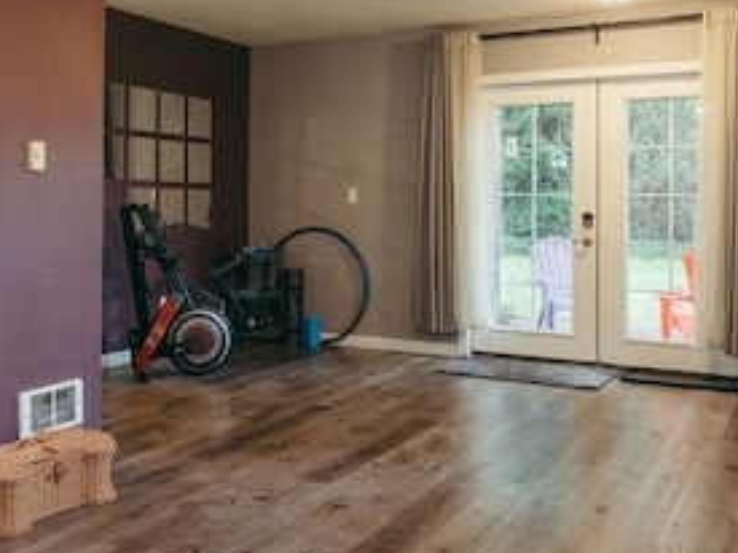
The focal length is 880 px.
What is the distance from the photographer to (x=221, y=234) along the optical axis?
6886 mm

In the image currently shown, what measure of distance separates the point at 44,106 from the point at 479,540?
2275 millimetres

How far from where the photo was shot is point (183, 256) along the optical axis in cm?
644

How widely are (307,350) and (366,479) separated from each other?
10.1 ft

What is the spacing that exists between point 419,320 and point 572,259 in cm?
116

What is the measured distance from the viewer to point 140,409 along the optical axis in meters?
4.61

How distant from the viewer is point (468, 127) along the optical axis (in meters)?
6.33

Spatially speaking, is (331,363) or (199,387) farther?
(331,363)

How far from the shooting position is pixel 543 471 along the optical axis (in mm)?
3830

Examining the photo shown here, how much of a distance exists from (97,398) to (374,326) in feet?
11.1

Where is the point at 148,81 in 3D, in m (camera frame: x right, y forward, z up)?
(-1.56, 6.00, 1.38)

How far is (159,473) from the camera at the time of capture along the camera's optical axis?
3520 millimetres

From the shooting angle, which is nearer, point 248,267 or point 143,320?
point 143,320

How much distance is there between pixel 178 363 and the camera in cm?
550

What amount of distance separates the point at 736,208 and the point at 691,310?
0.77 m

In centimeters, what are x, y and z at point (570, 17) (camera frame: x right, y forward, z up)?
(135, 611, 178)

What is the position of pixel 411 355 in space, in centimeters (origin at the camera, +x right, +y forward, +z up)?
(28, 660, -56)

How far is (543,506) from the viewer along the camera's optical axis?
3391 mm

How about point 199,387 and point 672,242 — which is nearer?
point 199,387

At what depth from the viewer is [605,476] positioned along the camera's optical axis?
12.5 ft

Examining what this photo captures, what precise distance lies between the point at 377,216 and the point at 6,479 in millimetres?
4394
